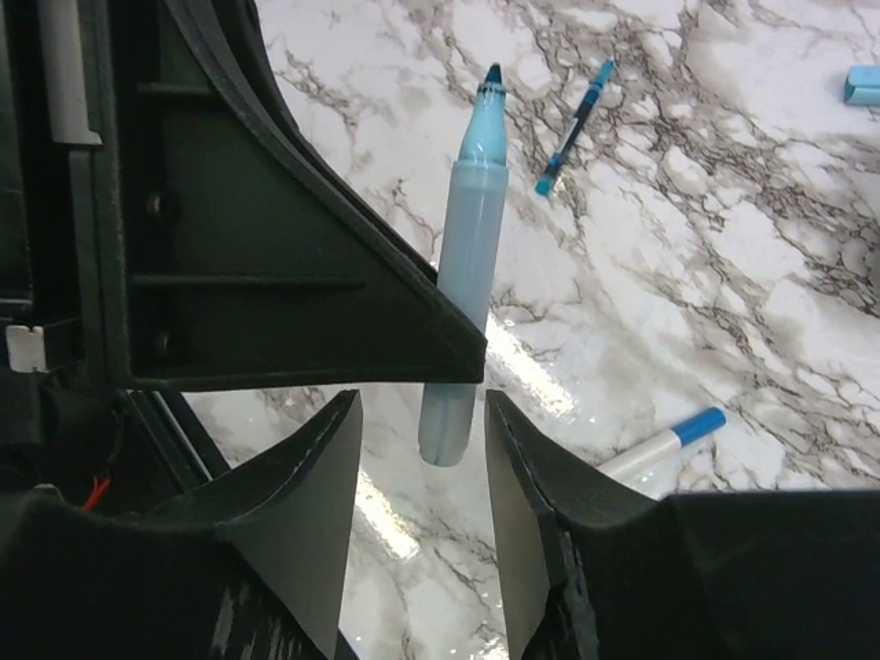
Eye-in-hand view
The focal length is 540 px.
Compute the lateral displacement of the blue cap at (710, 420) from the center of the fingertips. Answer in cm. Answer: Right by 16.5 cm
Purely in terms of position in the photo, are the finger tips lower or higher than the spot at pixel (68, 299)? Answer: Lower
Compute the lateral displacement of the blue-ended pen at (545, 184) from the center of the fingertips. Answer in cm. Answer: Right by 7.8 cm
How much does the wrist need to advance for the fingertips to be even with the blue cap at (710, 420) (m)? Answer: 0.083 m
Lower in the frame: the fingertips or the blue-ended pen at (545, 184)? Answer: The fingertips
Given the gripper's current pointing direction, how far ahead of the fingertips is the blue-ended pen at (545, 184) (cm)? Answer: 23.9 cm
